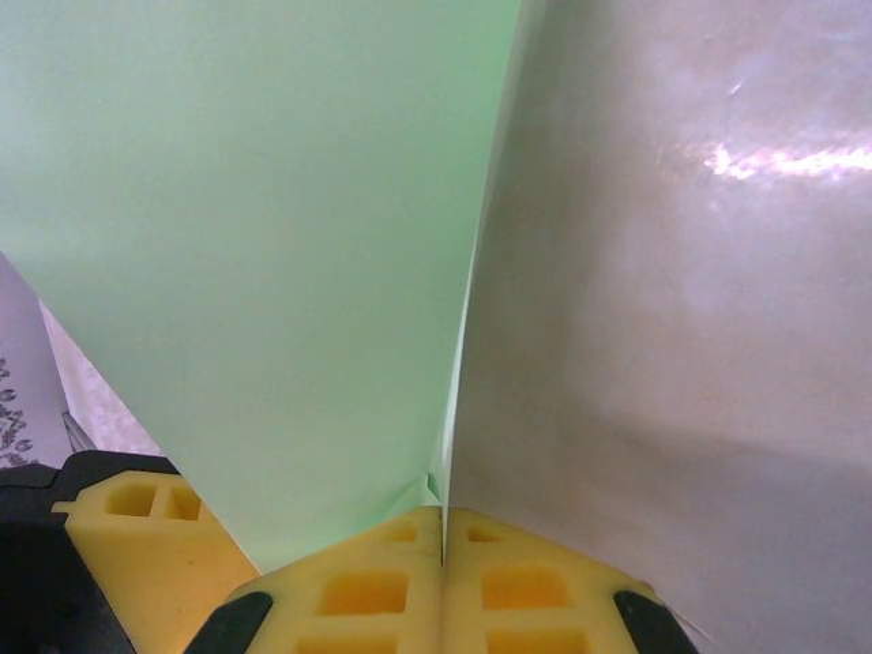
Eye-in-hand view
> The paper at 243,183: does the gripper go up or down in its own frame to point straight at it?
up
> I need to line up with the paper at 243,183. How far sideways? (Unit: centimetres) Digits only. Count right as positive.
-3.6
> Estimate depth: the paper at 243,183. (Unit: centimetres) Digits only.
9.7
